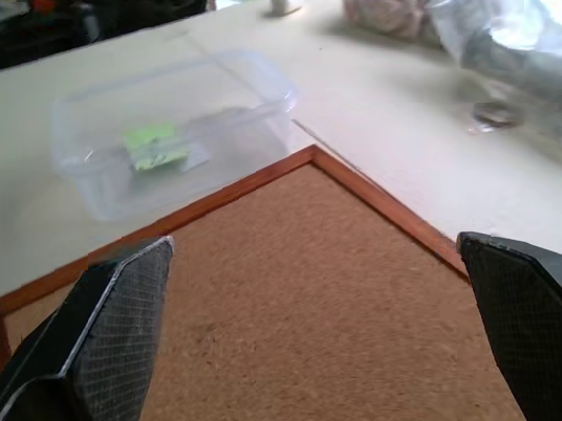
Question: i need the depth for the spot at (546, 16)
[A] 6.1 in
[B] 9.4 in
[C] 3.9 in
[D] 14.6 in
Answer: D

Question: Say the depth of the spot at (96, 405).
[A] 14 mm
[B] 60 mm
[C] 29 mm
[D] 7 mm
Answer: B

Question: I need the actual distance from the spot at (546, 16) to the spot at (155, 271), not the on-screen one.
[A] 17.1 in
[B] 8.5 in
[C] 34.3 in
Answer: A

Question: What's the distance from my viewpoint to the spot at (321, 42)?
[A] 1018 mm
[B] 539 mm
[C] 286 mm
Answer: B

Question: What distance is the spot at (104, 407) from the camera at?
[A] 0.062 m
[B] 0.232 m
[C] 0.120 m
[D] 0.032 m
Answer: A

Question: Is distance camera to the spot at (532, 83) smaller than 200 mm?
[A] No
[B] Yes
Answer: A

